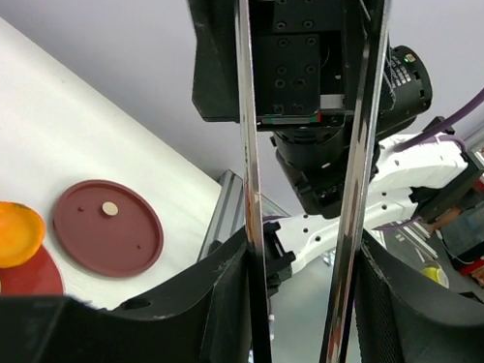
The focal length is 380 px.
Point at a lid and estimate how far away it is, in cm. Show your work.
Position in the image: (107, 227)
Edge pixels: (57, 202), (160, 254)
Apparent size = sqrt((160 - 57)**2 + (254 - 202)**2) = 115 px
Real size ~ 14.3 cm
Depth = focal length * real size / apparent size = 380 * 14.3 / 115 = 47.3 cm
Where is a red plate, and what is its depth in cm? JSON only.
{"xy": [37, 276], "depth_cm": 37.8}
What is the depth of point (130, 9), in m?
0.620
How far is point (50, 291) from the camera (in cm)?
37.9
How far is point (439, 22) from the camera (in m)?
0.643
